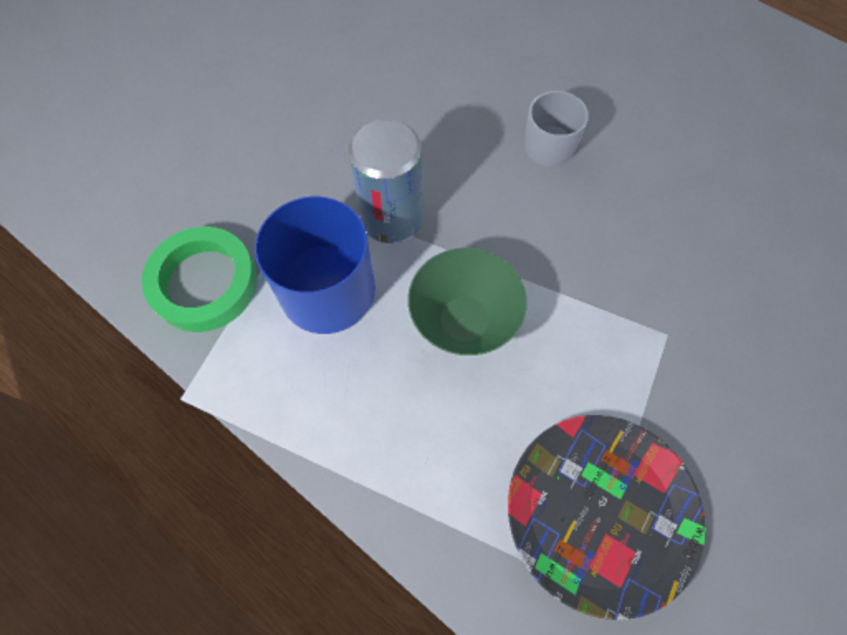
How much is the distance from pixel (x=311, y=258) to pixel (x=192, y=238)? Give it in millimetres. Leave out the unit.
122
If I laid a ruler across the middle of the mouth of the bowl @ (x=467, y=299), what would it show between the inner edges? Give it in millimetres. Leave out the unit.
107
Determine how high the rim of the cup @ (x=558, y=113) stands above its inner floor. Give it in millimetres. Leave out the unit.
48
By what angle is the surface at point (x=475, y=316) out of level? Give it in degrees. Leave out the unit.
0
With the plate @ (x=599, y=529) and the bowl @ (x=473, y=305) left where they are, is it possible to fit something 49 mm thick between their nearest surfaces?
yes
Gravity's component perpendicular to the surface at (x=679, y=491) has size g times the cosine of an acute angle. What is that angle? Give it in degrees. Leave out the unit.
31
